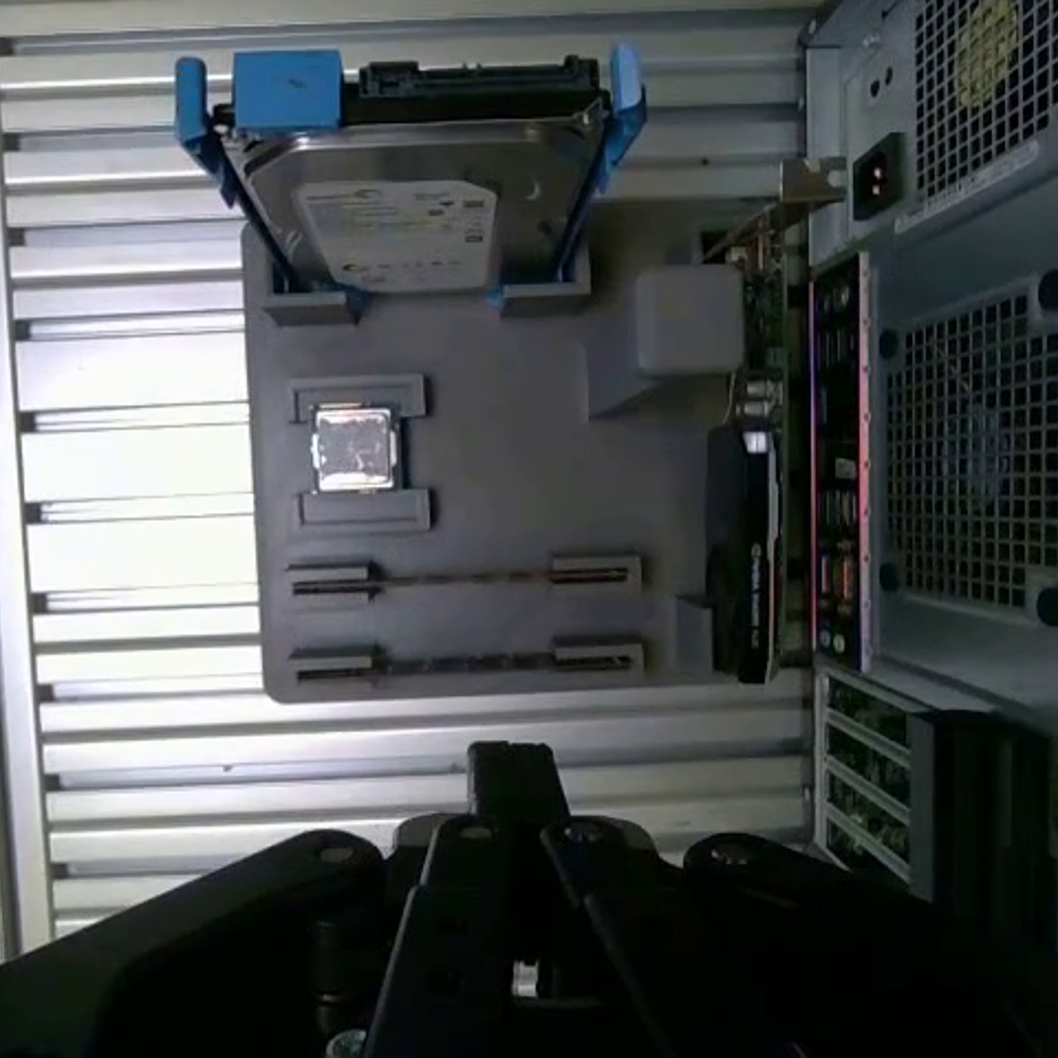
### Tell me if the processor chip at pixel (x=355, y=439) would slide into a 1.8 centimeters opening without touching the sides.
No.

